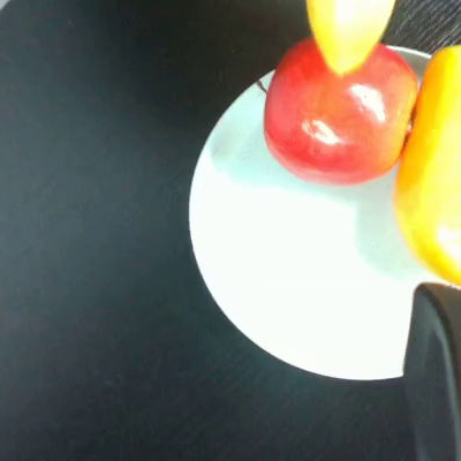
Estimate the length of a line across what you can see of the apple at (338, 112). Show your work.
Actual span ~ 7.7 cm
Edge pixels: (265, 105), (410, 119)
Span in the image = sqrt((410 - 265)**2 + (119 - 105)**2) = 146 px
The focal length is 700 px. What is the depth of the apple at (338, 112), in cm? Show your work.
Depth = focal length * actual span / span in the image = 700 * 7.7 / 146 = 36.9 cm
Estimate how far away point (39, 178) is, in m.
0.484
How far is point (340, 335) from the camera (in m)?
0.393
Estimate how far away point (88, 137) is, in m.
0.481
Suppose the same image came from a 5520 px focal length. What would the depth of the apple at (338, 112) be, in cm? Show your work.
Depth = focal length * actual span / span in the image = 5520 * 7.7 / 146 = 291.1 cm
